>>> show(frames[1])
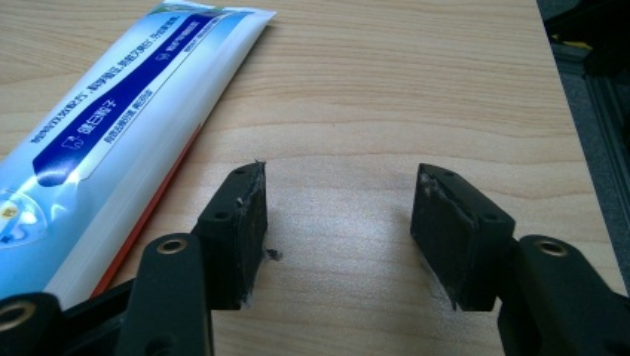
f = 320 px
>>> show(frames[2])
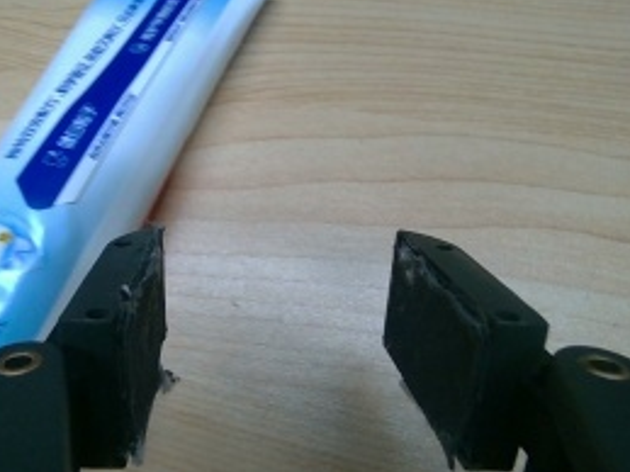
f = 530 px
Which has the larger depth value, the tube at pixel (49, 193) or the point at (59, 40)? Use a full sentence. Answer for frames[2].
Of the tube at pixel (49, 193) and the point at (59, 40), the one with the larger depth is the point at (59, 40).
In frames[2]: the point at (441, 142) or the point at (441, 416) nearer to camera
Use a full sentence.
For the point at (441, 142) versus the point at (441, 416), closer to the camera is the point at (441, 416).
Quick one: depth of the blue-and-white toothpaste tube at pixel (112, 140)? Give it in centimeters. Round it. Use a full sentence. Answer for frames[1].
The depth at the blue-and-white toothpaste tube at pixel (112, 140) is 9 cm.
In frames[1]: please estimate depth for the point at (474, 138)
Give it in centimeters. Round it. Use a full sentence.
The point at (474, 138) has a depth from the camera of 13 cm.
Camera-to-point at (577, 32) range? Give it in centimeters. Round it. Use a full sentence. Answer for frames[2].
The range from the camera to the point at (577, 32) is 19 cm.
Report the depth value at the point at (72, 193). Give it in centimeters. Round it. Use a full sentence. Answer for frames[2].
The z-distance from the camera to the point at (72, 193) is 11 cm.
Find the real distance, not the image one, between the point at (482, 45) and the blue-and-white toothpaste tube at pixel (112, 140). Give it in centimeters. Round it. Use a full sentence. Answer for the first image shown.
The point at (482, 45) and the blue-and-white toothpaste tube at pixel (112, 140) are 16 cm apart.
